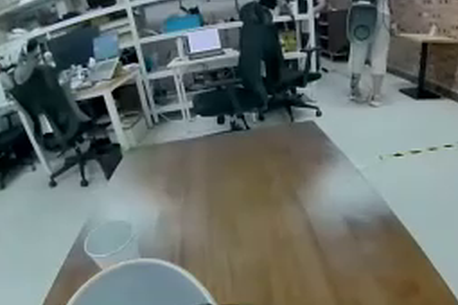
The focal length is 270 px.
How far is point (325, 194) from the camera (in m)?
0.51
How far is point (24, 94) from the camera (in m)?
1.83
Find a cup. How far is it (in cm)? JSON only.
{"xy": [110, 244], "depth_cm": 37.5}
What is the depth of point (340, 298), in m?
0.32
